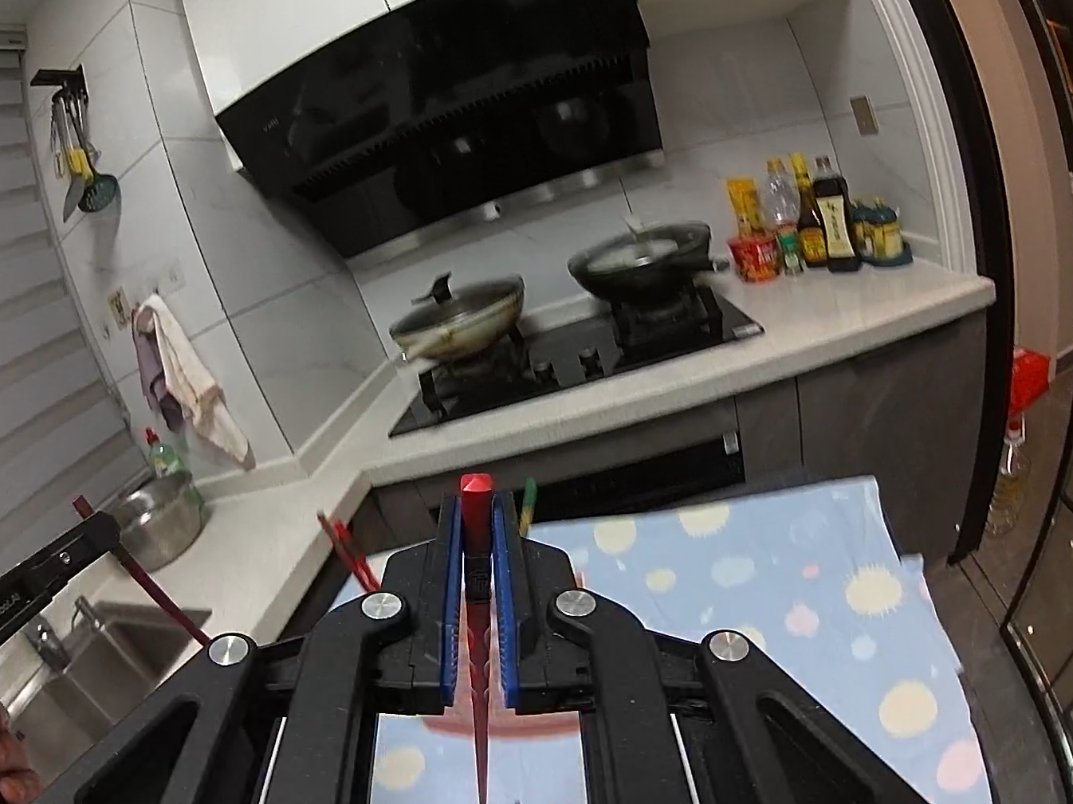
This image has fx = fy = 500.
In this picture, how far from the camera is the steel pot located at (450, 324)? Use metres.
0.99 m
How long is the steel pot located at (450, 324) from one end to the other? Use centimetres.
26 cm
